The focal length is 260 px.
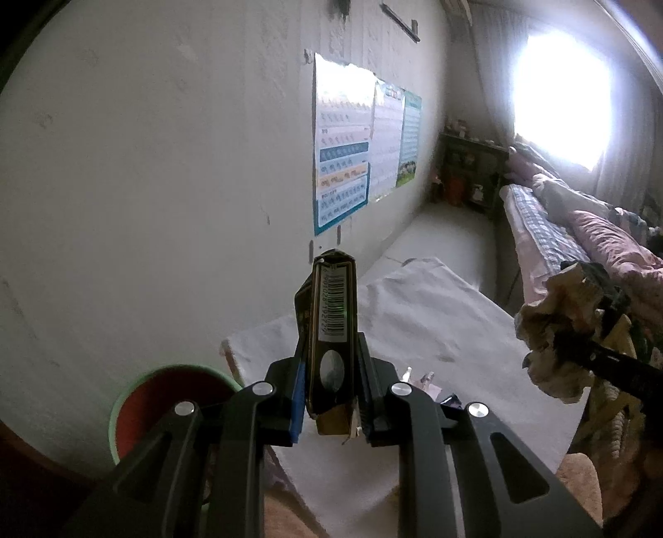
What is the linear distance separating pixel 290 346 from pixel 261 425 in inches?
13.80

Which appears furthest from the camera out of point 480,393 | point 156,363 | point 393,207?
point 393,207

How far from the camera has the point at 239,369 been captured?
359mm

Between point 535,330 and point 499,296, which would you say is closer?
point 535,330

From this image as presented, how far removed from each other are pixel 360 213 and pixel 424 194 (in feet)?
4.130

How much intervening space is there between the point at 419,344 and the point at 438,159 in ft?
7.438

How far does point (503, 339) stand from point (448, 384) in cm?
17.4

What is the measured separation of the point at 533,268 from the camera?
2.148 ft

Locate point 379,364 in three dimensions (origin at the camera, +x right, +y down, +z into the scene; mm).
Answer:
(18, 32, 93)

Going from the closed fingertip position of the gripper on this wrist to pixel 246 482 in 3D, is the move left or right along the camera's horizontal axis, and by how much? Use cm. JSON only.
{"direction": "left", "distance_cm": 1.9}

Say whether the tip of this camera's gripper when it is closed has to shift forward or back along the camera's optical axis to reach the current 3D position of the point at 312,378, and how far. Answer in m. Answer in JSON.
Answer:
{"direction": "back", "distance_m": 0.036}

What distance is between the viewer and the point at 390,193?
1282mm

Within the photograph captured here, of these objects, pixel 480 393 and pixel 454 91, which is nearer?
pixel 480 393

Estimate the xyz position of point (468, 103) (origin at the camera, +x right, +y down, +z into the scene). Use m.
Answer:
(1.357, -1.757, 1.809)

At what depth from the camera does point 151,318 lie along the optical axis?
1.322 feet

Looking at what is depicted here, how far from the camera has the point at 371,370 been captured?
3.43 inches

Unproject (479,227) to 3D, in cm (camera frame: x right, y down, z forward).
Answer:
(125.3, -44.7, 188.3)

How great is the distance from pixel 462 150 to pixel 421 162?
2.894 ft

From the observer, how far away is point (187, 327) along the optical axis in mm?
490

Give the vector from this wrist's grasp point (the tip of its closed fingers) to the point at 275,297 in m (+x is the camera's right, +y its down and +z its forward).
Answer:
(-0.168, 0.017, 0.615)

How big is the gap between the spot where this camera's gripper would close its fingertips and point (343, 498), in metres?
0.238

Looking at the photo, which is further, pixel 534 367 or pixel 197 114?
pixel 197 114

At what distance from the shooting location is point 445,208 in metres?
2.170

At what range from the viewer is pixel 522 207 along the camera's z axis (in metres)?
1.124

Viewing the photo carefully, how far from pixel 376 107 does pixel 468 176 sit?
69.98 inches

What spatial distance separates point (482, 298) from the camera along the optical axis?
20.23 inches

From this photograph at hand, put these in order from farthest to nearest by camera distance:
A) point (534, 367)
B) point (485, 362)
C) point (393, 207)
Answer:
point (393, 207)
point (485, 362)
point (534, 367)
